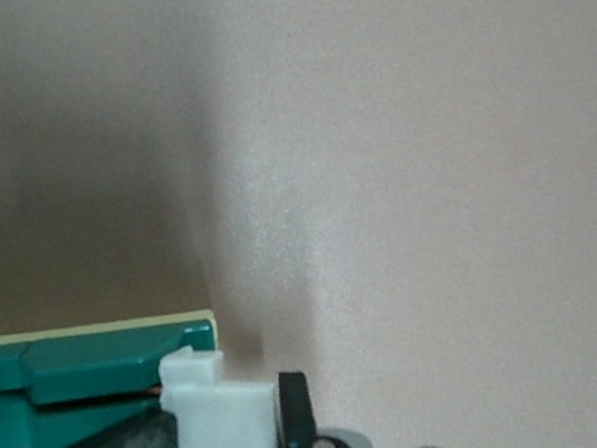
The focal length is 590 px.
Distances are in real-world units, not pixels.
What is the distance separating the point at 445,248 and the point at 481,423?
64mm

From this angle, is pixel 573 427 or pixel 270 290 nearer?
pixel 270 290

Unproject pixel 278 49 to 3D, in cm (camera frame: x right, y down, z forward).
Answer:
(-0.7, -5.9, 19.3)

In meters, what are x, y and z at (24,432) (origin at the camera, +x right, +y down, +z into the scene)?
(-0.072, 0.055, 0.150)

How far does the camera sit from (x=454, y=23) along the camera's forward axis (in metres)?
0.21

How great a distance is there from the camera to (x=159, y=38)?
185 millimetres

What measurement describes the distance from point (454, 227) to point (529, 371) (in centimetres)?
6.0

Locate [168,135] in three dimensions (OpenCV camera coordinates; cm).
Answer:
(-4.2, -2.9, 18.7)

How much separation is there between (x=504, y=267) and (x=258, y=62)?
0.368 ft

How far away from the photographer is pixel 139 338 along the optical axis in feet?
0.53

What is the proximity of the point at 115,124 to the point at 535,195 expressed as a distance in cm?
14.9

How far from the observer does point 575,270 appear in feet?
0.72

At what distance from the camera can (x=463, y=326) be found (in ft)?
0.69

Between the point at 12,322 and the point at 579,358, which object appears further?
the point at 579,358

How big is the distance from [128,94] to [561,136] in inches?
6.04

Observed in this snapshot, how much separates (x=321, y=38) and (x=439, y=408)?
0.440ft

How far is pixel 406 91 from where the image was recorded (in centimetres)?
20.3

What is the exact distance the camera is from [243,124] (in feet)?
0.63

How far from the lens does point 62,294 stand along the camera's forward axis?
181 millimetres

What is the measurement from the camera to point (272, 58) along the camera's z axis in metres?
0.19

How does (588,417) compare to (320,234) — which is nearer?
(320,234)
